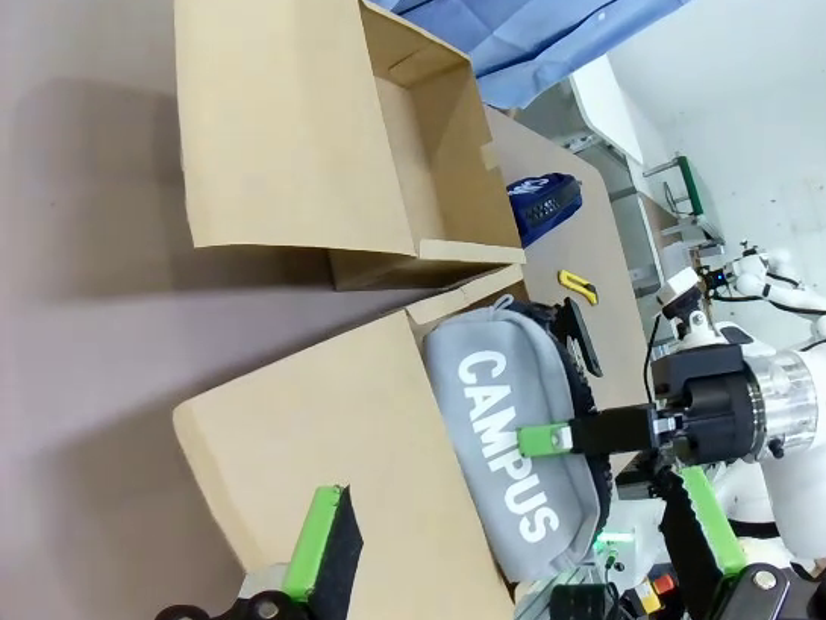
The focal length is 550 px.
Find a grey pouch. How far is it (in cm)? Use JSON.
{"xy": [496, 373], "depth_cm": 40.5}
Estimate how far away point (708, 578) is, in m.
0.100
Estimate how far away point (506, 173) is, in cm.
75.4
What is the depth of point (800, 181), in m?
2.671
